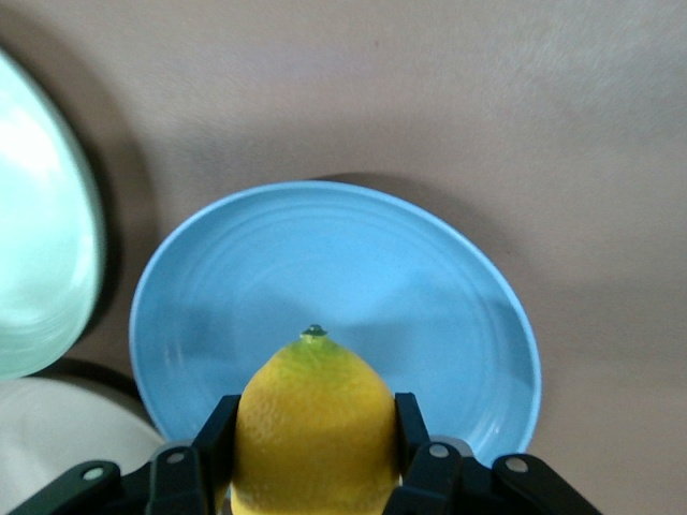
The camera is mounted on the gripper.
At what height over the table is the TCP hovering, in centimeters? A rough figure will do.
~5 centimetres
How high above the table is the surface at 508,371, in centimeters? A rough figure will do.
~2 centimetres
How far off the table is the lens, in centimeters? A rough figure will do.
~18 centimetres
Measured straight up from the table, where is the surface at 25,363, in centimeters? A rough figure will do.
~2 centimetres
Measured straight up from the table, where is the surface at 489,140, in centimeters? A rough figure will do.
~0 centimetres
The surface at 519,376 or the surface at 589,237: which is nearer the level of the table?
the surface at 589,237
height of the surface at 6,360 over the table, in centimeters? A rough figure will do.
~2 centimetres
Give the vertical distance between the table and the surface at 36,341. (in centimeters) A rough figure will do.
~2 centimetres
